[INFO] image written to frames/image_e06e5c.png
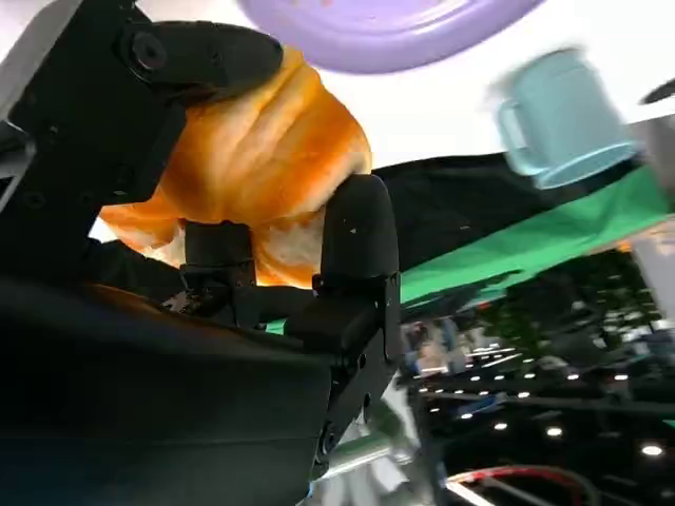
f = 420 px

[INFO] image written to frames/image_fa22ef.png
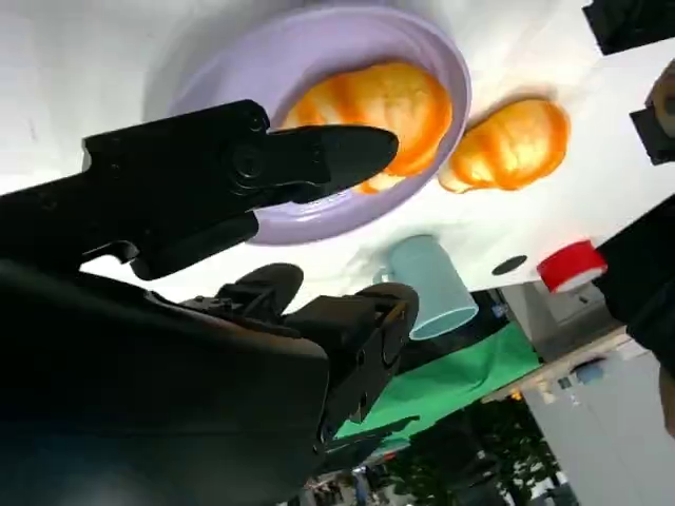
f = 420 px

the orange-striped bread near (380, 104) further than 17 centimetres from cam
yep
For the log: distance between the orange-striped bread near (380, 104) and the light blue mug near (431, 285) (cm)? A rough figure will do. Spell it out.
twenty-four centimetres
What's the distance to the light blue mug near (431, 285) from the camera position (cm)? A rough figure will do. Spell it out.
forty-three centimetres
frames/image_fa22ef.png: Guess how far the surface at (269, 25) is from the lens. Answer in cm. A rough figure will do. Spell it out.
eighteen centimetres
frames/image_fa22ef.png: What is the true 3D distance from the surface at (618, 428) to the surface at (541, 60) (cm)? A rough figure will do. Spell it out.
two hundred fifty centimetres
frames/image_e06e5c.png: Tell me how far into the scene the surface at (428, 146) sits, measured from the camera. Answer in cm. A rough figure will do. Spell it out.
forty-six centimetres
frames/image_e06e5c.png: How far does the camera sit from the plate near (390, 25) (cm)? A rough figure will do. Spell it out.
twenty-four centimetres
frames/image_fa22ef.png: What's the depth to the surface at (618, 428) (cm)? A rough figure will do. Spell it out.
two hundred fourteen centimetres
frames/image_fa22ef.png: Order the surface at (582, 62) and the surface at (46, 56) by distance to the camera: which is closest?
the surface at (46, 56)
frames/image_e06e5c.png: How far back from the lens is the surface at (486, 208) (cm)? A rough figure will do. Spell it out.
ninety centimetres
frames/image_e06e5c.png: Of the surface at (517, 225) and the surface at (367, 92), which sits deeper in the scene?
the surface at (517, 225)
